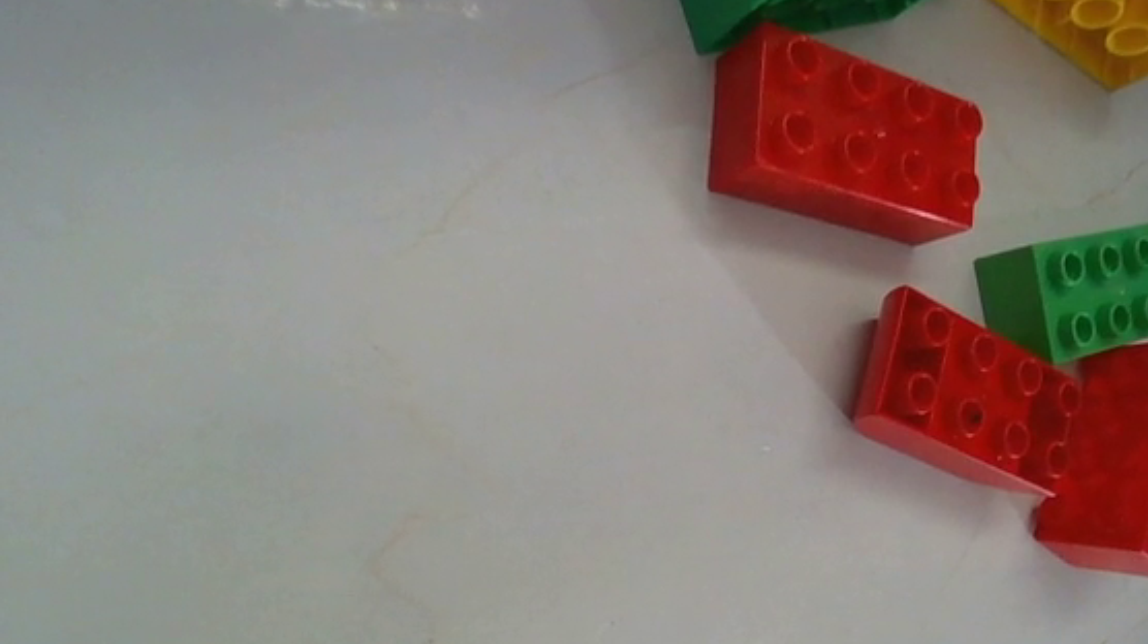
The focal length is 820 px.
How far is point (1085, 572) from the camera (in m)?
0.24
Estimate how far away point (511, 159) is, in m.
0.16
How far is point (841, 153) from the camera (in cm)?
17.2
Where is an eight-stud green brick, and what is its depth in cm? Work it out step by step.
Location: (1076, 298)
Edges: (1078, 237), (1100, 349)
Size in pixels = sqrt((1100 - 1078)^2 + (349 - 237)^2) = 114 px
Physical size: about 3.0 cm
Depth = focal length * physical size / size in pixels = 820 * 3.0 / 114 = 21.6 cm
